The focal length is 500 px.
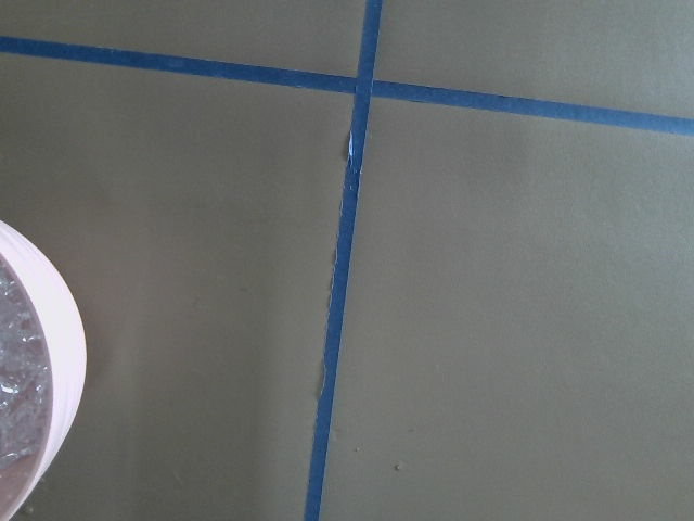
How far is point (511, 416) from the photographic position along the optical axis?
13.31 inches

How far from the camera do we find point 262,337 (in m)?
0.334

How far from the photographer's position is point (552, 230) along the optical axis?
328 millimetres

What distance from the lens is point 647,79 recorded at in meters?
0.320

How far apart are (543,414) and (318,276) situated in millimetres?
178

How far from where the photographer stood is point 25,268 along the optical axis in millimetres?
247

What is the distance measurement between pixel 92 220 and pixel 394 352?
0.216 meters

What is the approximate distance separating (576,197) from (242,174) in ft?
0.713

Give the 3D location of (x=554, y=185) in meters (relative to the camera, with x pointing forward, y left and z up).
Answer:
(0.325, -0.134, 0.048)

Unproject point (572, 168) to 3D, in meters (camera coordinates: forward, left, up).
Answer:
(0.324, -0.145, 0.058)

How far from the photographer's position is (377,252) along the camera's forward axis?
0.329m

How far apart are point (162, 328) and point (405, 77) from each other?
0.747 feet

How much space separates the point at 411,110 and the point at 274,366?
19.0 centimetres

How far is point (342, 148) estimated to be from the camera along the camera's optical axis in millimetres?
323

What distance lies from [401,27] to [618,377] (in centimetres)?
27.0

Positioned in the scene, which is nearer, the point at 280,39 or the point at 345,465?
the point at 280,39

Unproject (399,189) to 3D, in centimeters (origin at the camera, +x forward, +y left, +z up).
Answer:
(32.6, -3.3, 4.5)

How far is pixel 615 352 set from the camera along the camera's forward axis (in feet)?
1.098

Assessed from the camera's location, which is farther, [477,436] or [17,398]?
[477,436]

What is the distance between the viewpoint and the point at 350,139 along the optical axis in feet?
1.059
